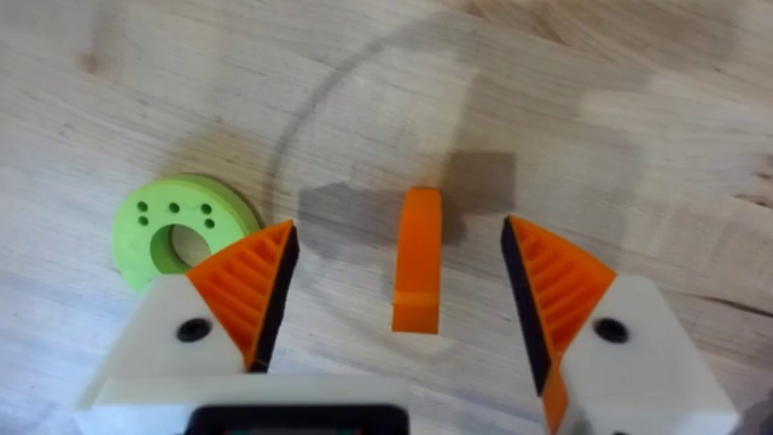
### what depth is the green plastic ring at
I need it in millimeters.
261

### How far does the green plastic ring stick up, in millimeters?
20

